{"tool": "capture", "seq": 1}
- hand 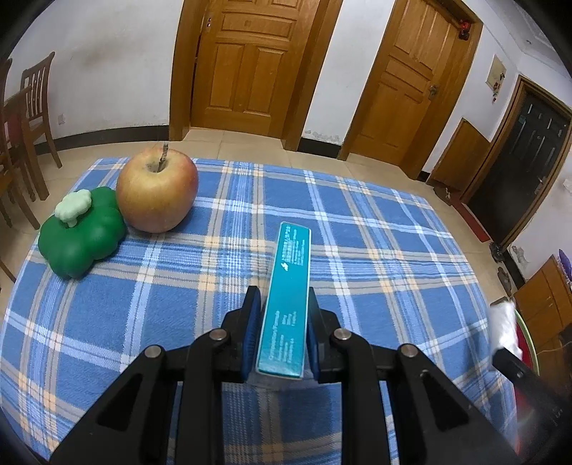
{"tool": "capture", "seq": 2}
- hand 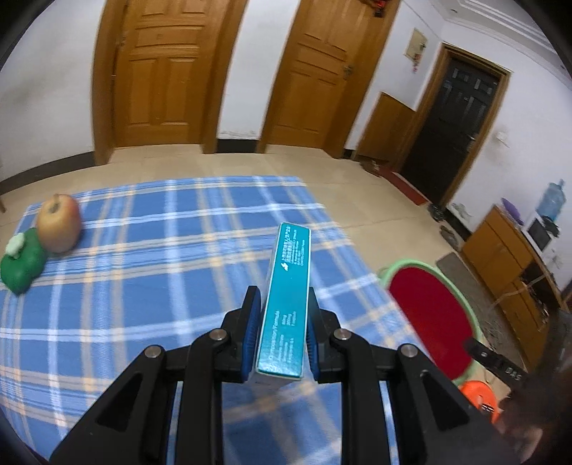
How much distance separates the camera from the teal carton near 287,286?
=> Estimated at 10.3 cm.
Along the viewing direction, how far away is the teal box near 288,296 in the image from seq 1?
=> It's roughly 9.7 cm from the lens.
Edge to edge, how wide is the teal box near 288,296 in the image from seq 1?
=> It measures about 1.8 cm.
